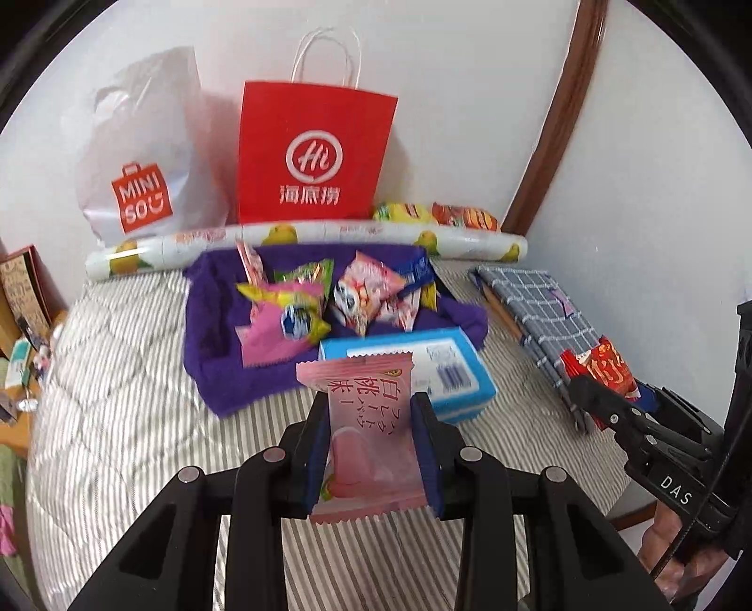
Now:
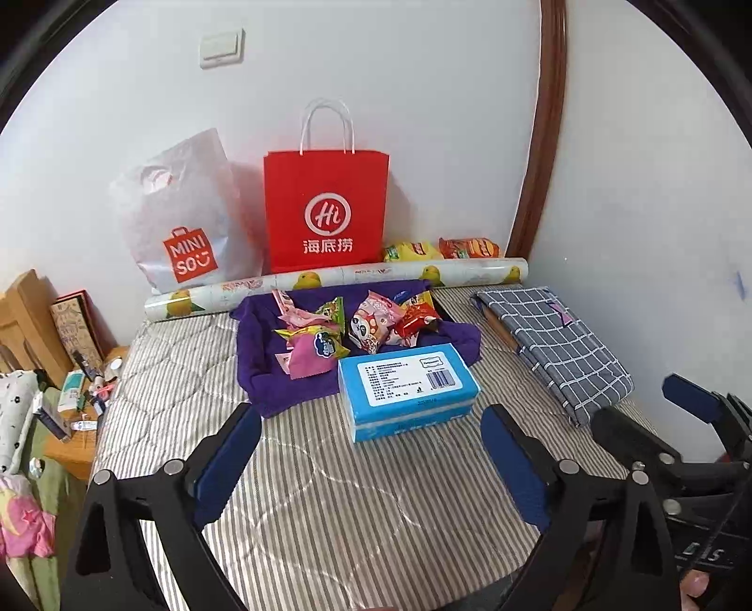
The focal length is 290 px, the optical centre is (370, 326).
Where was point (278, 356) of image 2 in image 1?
[238, 331]
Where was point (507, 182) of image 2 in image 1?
[514, 154]
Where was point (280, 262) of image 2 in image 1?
[249, 209]
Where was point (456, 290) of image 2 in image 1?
[452, 262]
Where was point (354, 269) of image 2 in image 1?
[339, 225]
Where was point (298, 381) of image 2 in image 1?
[260, 370]
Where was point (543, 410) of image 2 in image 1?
[550, 413]
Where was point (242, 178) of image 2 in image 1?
[216, 109]
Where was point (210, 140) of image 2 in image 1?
[184, 59]
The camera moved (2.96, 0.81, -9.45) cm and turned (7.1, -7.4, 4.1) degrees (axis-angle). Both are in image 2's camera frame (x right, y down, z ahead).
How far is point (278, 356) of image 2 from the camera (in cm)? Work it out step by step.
Match in image 1: (238, 331)
Lens distortion: too large to triangulate
Estimated depth ≈ 39.2 cm
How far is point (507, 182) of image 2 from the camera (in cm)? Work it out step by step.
Match in image 1: (514, 154)
Lens distortion: too large to triangulate
Estimated depth ≈ 67.0 cm
